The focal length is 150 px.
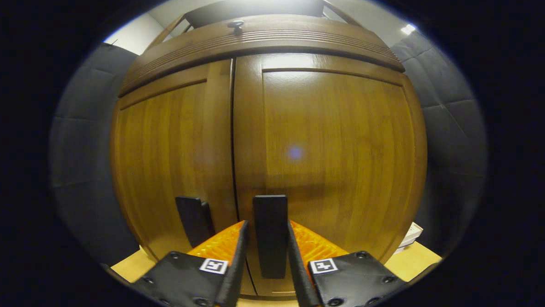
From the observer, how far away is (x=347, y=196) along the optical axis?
142mm

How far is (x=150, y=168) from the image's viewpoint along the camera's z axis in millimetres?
151

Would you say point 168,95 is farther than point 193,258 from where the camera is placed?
Yes

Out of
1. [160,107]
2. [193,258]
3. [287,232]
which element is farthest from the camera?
[160,107]

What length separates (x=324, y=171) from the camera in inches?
5.62

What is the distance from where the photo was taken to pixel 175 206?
0.15 meters

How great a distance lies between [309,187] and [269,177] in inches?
1.67

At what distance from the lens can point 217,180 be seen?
14.6cm

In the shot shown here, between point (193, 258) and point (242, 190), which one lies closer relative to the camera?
point (193, 258)

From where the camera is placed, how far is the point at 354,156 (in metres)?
0.14

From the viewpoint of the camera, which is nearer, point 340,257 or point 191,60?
point 340,257

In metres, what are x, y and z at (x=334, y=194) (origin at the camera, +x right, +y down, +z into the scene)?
(0.068, 0.049, 0.143)

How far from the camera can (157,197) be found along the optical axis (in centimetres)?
15.1

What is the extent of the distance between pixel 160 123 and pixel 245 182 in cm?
14.3

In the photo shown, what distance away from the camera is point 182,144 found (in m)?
0.15

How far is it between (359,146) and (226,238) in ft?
0.53

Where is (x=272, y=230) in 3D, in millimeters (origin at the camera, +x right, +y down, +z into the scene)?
(1, 84, 124)

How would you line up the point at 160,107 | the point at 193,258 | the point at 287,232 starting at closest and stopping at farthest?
the point at 193,258, the point at 287,232, the point at 160,107

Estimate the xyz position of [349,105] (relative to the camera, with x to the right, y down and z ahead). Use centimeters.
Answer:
(8.5, -6.1, 13.9)

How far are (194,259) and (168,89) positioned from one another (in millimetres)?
217

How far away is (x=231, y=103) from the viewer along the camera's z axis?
0.14 metres

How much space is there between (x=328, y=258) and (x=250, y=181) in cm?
10.9
